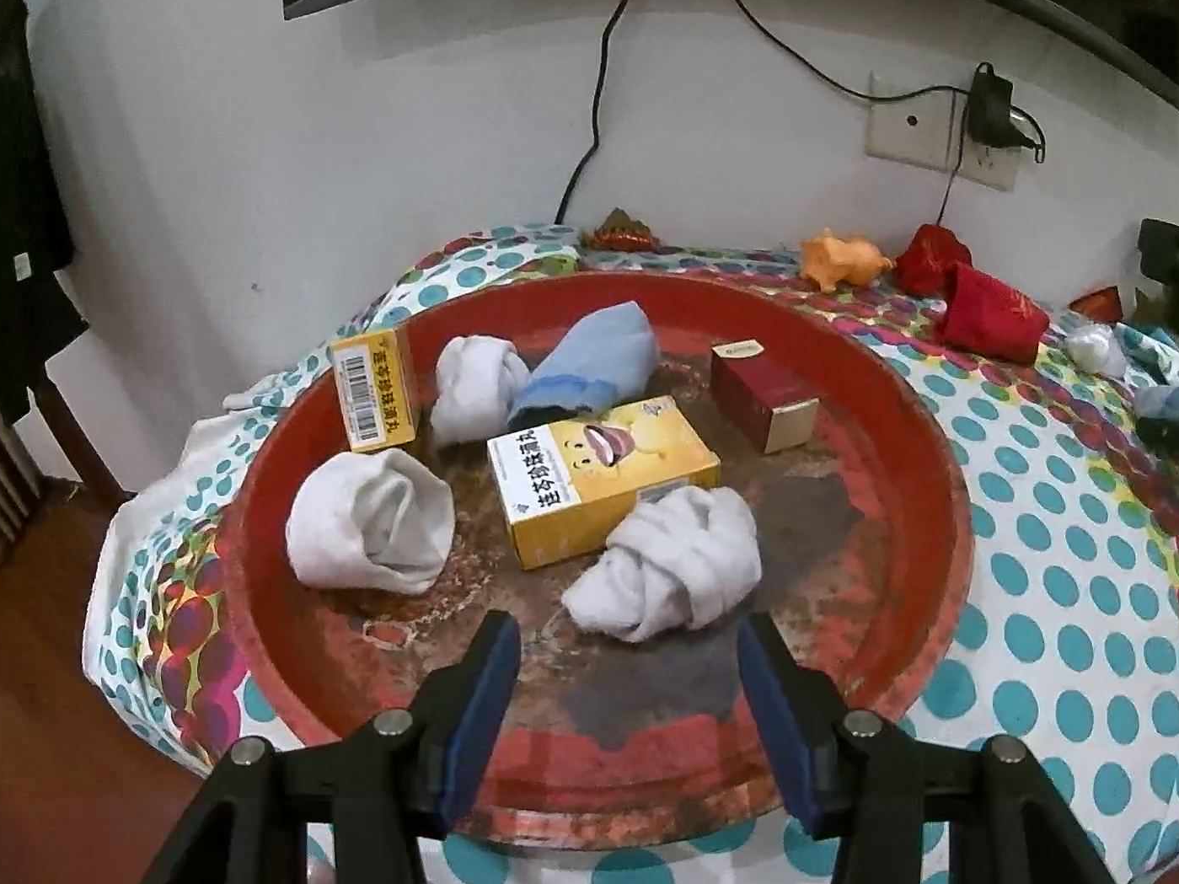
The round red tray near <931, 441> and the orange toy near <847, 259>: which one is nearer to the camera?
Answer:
the round red tray
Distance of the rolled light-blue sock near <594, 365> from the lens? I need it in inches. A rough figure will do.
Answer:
roughly 9 in
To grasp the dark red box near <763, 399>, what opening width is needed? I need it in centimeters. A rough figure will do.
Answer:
roughly 4 cm
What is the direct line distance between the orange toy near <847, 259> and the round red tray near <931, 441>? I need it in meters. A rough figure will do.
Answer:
roughly 0.24 m
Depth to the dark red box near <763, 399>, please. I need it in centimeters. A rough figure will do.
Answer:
roughly 24 cm
